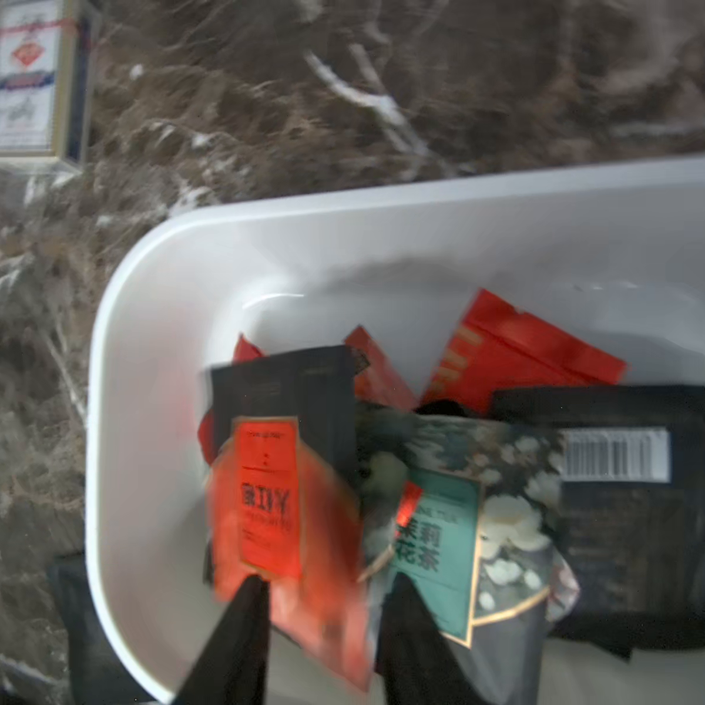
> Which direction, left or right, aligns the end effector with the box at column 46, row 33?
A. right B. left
B.
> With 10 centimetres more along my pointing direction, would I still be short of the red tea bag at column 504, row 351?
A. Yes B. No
B.
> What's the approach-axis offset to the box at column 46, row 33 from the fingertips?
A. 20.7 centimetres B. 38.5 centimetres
A.
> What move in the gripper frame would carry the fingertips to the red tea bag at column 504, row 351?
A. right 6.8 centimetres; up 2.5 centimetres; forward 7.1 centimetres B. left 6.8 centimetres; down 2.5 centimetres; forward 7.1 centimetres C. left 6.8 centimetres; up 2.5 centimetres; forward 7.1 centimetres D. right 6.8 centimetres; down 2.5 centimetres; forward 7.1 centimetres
A.
